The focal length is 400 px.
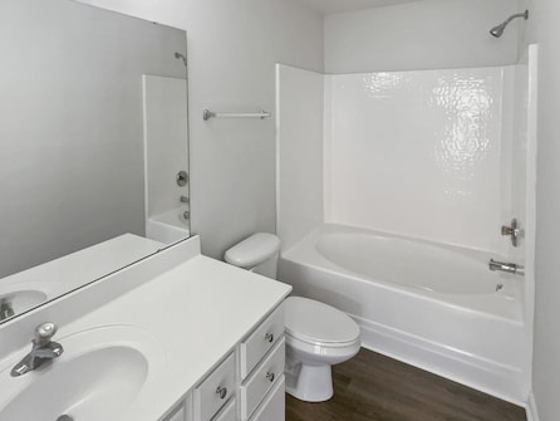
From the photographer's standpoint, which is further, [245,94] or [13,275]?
[245,94]

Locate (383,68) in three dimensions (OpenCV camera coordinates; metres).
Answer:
(0.81, -1.14, 3.37)

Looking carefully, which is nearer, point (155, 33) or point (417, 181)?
point (155, 33)

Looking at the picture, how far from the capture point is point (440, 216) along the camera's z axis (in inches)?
128

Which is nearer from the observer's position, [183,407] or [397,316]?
[183,407]

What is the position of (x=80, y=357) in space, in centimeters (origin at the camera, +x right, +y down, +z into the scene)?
(-59, 44, 112)

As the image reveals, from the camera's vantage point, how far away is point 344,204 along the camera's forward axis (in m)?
3.60

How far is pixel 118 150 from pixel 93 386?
86 cm

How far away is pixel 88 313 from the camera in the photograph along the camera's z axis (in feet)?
4.40

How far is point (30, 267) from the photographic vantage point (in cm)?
119

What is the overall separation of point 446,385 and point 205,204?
1655 millimetres

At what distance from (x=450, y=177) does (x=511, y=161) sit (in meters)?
0.41

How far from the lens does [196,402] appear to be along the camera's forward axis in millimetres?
1056

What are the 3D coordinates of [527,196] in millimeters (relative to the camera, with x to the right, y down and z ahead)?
(1172, -62, 2068)

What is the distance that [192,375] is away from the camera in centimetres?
105

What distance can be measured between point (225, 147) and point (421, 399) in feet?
5.55

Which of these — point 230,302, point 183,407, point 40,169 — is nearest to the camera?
point 183,407

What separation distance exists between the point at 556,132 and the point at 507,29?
1724 millimetres

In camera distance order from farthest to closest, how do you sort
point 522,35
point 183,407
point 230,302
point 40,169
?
point 522,35, point 230,302, point 40,169, point 183,407

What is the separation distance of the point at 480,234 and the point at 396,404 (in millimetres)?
1556

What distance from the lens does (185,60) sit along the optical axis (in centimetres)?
183

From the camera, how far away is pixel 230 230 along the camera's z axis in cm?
230

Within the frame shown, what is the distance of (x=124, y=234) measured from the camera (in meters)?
1.56
